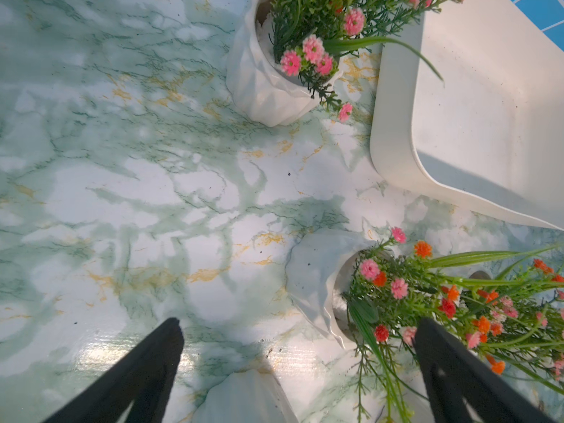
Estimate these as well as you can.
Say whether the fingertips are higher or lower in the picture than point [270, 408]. higher
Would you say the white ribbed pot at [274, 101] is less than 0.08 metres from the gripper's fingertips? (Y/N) N
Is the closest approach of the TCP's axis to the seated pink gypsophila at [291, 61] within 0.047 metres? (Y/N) N
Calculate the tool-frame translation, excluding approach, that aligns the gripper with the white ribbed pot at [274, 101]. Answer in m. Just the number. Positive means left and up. [0.016, 0.062]
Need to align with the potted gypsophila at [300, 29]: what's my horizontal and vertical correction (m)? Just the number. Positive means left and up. [-0.004, 0.106]
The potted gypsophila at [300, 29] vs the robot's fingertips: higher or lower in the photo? higher
